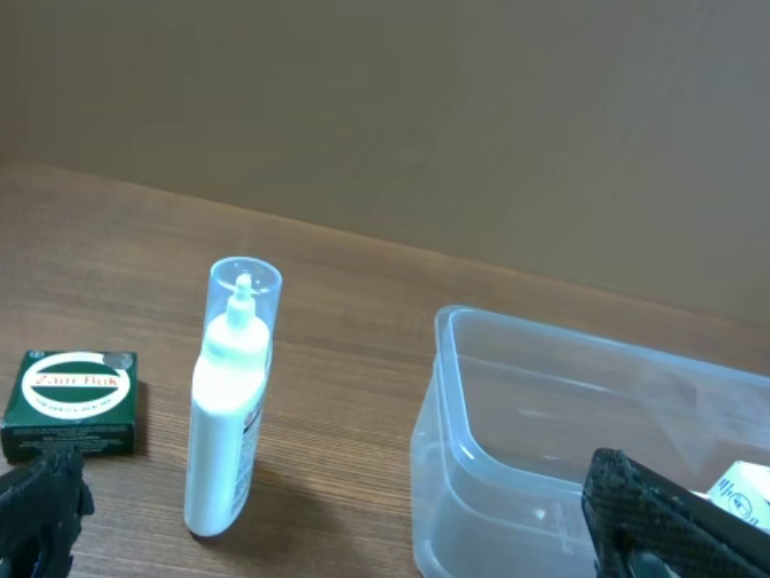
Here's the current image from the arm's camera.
The lateral correction needed for the dark green box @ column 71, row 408 is to the left.
Horizontally, the container @ column 546, row 392 is offset from the gripper to the right.
In the left-right direction, the bottle is displaced from the claw by 4cm to the left.
Counting only the direction the gripper points, the bottle is ahead of the jaw tips by 11cm.
